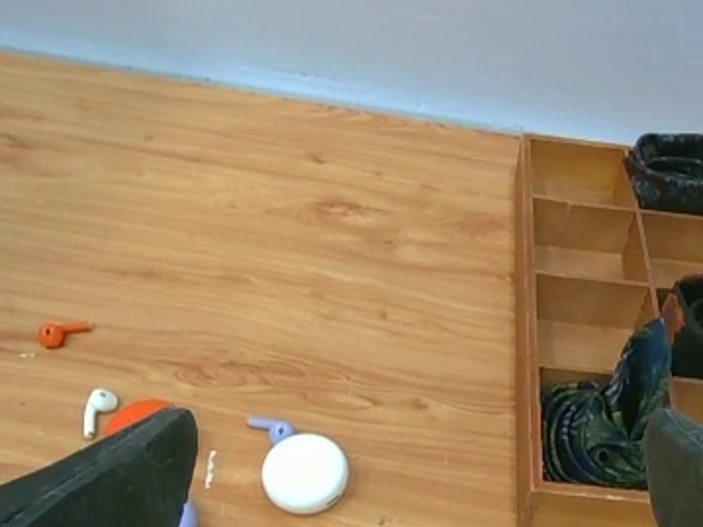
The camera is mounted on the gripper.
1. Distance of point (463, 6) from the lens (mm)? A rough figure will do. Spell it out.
six hundred ninety-nine millimetres
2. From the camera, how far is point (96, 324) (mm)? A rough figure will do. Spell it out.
five hundred forty-seven millimetres
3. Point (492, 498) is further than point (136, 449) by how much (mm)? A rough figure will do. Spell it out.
three hundred fourteen millimetres
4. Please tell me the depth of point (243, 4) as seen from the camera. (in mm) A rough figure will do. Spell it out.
seven hundred fifty-three millimetres
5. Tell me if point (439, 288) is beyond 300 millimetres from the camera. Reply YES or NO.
YES
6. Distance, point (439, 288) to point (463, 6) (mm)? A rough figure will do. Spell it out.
two hundred eighty-one millimetres
